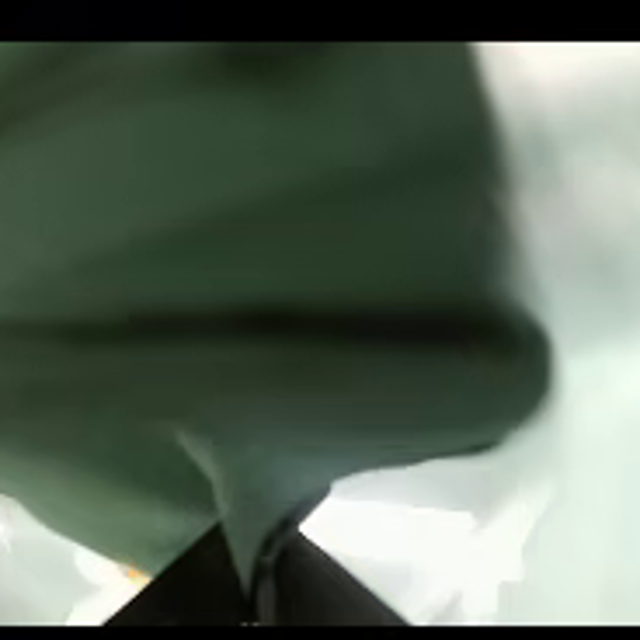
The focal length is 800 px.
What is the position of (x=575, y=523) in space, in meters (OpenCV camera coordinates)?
(0.066, 0.053, 0.211)

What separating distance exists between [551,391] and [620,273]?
1.45 inches

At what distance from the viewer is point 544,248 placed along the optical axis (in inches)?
7.49

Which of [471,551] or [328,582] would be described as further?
[471,551]

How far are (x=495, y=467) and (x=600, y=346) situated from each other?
2.01 inches

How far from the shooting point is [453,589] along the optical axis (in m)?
0.25

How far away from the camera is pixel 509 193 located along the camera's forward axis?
19.1 centimetres

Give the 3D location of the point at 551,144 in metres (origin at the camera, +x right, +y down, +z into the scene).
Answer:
(0.049, -0.037, 0.179)

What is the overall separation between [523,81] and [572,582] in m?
0.13

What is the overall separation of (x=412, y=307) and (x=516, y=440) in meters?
0.04

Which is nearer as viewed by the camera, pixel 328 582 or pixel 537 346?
pixel 328 582

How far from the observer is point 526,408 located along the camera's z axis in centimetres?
20.9

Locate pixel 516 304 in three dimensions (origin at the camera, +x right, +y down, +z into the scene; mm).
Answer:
(48, -4, 202)

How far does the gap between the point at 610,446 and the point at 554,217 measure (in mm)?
56

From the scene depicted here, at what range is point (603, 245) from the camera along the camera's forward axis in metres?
0.18

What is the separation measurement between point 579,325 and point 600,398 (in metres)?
0.02

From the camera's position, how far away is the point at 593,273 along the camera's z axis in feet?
0.60

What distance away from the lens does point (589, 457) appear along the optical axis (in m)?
0.20

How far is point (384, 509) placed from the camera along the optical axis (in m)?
0.26

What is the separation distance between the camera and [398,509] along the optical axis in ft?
0.82

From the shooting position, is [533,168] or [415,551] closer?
[533,168]
